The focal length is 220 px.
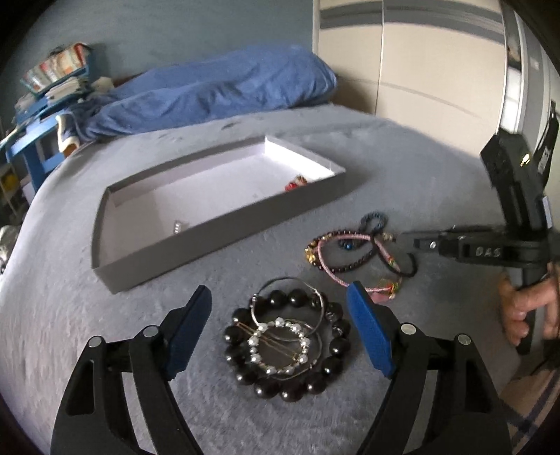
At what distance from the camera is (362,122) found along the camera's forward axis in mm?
670

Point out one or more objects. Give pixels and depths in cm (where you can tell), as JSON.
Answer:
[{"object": "blue duvet", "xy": [210, 95], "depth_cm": 77.9}, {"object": "shallow grey box", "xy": [147, 252], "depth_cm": 15.0}, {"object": "black bead bracelet", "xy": [285, 350]}]

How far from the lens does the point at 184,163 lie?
1.002 ft

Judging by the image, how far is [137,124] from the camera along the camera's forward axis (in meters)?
0.689

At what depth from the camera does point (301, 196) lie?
0.224 meters

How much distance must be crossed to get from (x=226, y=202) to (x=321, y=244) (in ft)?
0.438

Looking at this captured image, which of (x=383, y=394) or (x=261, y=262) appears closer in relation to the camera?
(x=383, y=394)

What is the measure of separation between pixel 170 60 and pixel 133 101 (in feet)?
2.785

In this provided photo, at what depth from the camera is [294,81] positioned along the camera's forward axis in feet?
2.717

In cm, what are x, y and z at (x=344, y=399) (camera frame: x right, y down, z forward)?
(3.9, 10.2, 9.7)

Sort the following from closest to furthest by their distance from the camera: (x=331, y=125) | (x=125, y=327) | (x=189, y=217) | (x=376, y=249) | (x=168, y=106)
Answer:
1. (x=125, y=327)
2. (x=376, y=249)
3. (x=189, y=217)
4. (x=331, y=125)
5. (x=168, y=106)

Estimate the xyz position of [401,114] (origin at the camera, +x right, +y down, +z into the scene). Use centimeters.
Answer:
(81.6, -78.6, 112.4)

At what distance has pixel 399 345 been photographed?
2.48 inches

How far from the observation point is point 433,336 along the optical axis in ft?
0.393

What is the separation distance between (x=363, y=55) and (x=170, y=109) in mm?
1423

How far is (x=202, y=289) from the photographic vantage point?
0.101m

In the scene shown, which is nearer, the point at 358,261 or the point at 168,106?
the point at 358,261

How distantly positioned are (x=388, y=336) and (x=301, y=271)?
116mm
